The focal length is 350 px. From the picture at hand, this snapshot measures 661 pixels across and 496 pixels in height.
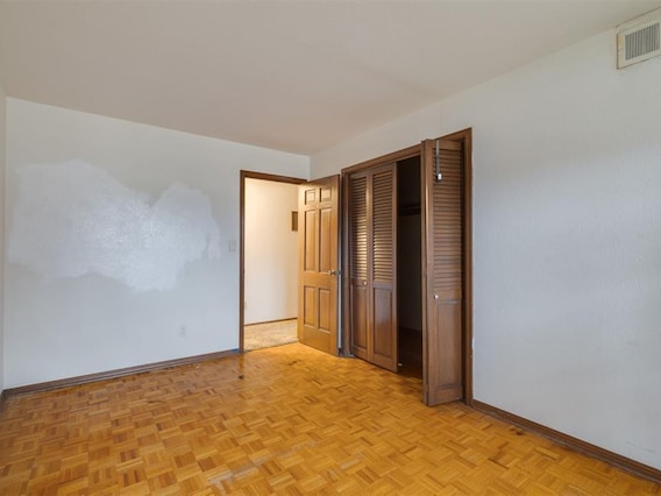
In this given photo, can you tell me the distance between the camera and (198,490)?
1.75 meters

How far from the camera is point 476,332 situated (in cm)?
262

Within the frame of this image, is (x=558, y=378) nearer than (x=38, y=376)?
Yes

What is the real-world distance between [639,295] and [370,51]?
2106mm

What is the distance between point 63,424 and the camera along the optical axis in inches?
97.8

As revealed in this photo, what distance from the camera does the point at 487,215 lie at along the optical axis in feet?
8.39

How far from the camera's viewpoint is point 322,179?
13.7ft

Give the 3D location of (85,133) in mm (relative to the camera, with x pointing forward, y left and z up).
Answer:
(3292, 2250, 1056)

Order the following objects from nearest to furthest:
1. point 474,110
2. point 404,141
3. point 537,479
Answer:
point 537,479 < point 474,110 < point 404,141

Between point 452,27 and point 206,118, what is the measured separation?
235 centimetres

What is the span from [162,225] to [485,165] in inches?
123

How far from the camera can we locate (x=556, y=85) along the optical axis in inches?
85.2

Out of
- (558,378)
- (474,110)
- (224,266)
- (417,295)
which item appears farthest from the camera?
(417,295)

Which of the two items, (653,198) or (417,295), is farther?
(417,295)

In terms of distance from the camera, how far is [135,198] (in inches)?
139

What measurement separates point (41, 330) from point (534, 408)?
3.97 meters

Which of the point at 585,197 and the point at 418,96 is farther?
the point at 418,96

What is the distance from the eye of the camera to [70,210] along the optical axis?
10.6ft

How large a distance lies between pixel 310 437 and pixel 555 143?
2.46 metres

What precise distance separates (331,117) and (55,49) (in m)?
2.02

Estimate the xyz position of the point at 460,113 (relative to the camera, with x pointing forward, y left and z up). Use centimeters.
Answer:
(275, -105, 109)

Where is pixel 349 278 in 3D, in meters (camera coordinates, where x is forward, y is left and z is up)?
(4.01, -0.23, -0.36)

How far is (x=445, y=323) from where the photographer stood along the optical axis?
269cm
